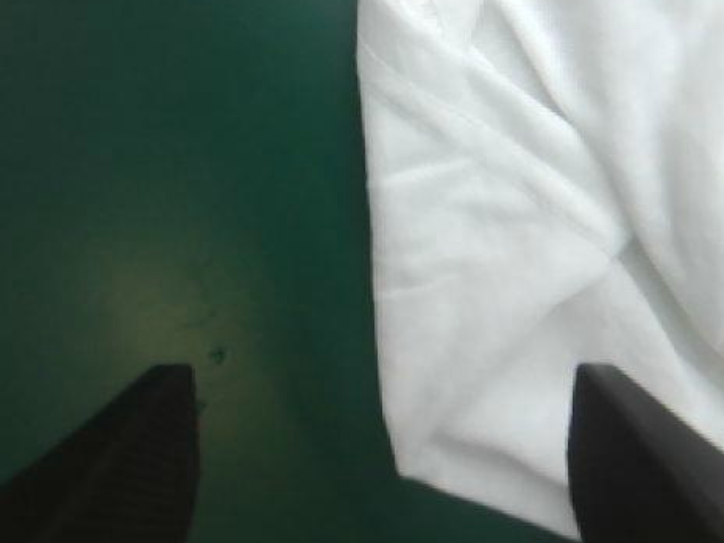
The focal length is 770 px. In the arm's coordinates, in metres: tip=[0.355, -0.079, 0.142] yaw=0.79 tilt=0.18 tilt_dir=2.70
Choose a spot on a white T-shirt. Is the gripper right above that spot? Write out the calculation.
White T-shirt: at (624, 75)
Spot straight below the gripper: (400, 302)
Gap right in the picture ≈ 0.048 m
Gap up in the picture ≈ 0.049 m
Picture right, in the arm's axes = (cos(yaw), sin(yaw)) = (cos(0.79), sin(0.79)) = (0.704, 0.710)
Picture up, in the arm's axes = (-sin(yaw), cos(yaw)) = (-0.710, 0.704)
Move = gap right × picture right + gap up × picture up = 0.048 × (0.704, 0.710) + 0.049 × (-0.710, 0.704) = (-0.001, 0.069) m
New position = tip + move = (0.355, -0.079) + (-0.001, 0.069) = (0.354, -0.010) m
Length of the move = √((-0.001)² + 0.069²) = 0.069 m
Lined up (within 0.02 m)? 0.069 ≥ 0.02, so no
